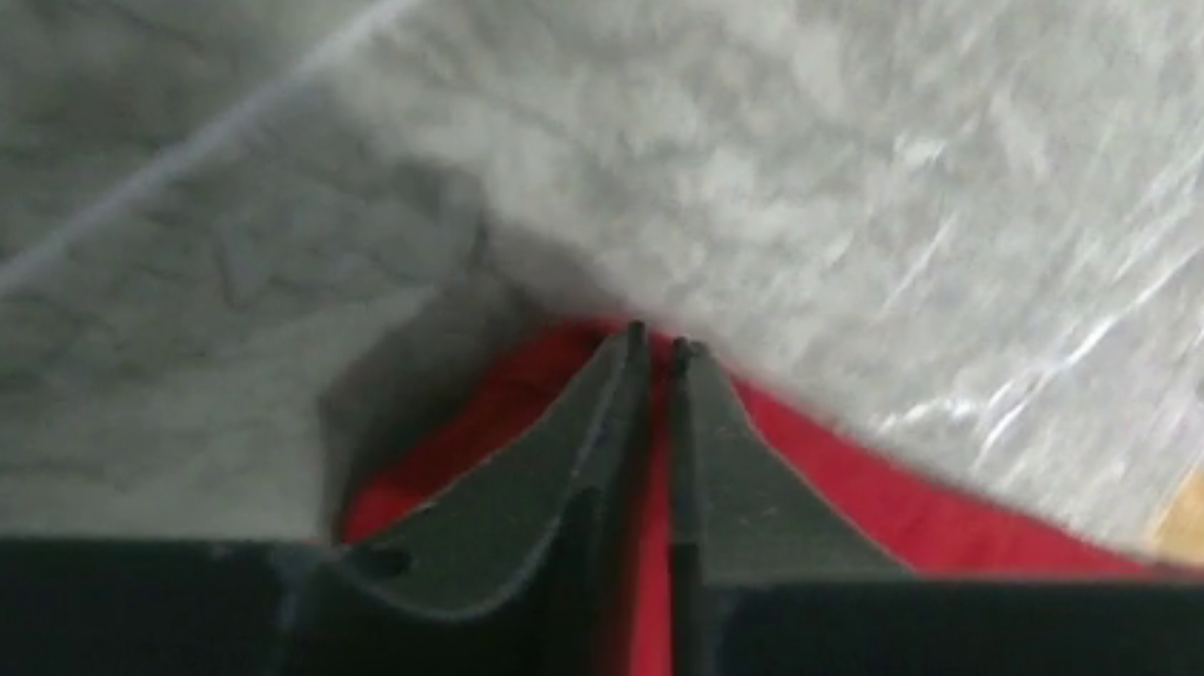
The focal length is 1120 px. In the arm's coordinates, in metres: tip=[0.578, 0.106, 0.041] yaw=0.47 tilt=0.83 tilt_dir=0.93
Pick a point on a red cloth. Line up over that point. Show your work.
Red cloth: at (940, 531)
Where the gripper would land: (557, 290)
Error right in the picture ~ 0.094 m
Error up in the picture ~ -0.108 m
Picture right, in the arm's axes = (cos(yaw), sin(yaw)) = (cos(0.47), sin(0.47)) = (0.892, 0.453)
Picture up, in the arm's axes = (-sin(yaw), cos(yaw)) = (-0.453, 0.892)
Move = error right * picture right + error up * picture up = 0.094 * (0.892, 0.453) + (-0.108) * (-0.453, 0.892) = (0.133, -0.054) m
Goal = tip + move = (0.578, 0.106) + (0.133, -0.054) = (0.711, 0.052) m
Distance to move = sqrt(0.133**2 + (-0.054)**2) = 0.144 m
Lined up before the move (within 0.02 m)? 0.144 >= 0.02, so no
